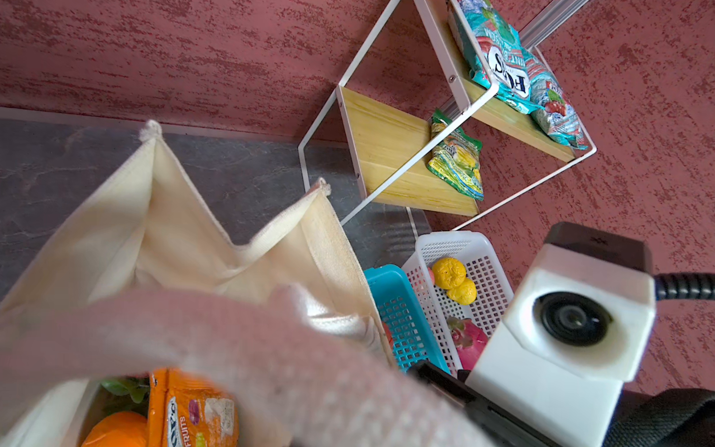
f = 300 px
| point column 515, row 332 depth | 11 cm |
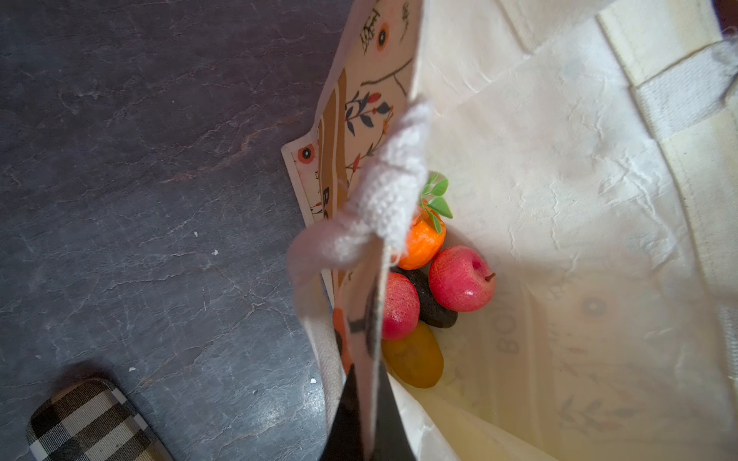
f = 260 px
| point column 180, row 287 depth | 29 cm |
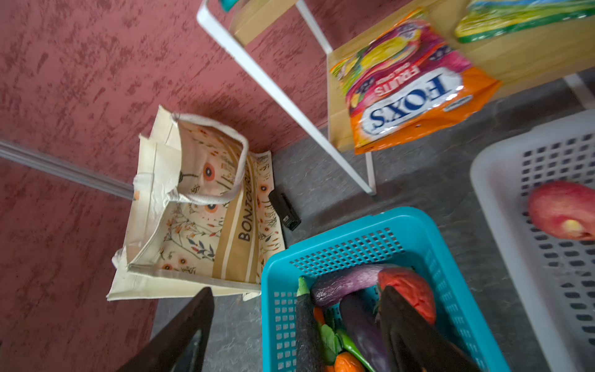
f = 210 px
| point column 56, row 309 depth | 55 cm |
